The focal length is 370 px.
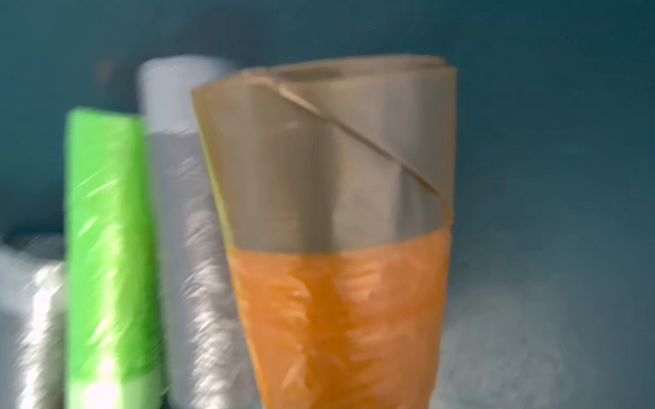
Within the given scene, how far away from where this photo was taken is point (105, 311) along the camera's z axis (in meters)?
0.171

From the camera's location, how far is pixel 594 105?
6.29 inches

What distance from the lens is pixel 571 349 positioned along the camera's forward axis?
164 mm

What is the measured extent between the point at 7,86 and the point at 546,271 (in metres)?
0.315

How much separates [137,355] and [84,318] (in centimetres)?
2.9

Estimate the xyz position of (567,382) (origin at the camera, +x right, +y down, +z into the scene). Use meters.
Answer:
(0.111, 0.077, 0.164)

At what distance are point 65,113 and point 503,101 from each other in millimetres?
238

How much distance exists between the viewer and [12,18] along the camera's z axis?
227 millimetres

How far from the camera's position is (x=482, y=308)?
0.563 feet

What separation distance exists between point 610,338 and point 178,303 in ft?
0.632

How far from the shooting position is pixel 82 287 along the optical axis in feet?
0.565

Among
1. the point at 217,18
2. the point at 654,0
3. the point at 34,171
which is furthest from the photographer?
the point at 34,171

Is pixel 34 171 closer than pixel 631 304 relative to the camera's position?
No

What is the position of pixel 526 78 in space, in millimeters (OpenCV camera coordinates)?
(87, -51, 165)

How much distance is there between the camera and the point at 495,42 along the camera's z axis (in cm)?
16.8

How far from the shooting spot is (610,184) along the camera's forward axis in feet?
0.521

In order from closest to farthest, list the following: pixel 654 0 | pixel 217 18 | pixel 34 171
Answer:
pixel 654 0
pixel 217 18
pixel 34 171

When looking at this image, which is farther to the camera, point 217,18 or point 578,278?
point 217,18

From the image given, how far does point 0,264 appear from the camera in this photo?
18.3cm

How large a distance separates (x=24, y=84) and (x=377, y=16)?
0.211 m

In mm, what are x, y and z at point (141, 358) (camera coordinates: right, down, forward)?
(-92, 71, 178)

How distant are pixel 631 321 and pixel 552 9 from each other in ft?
0.430
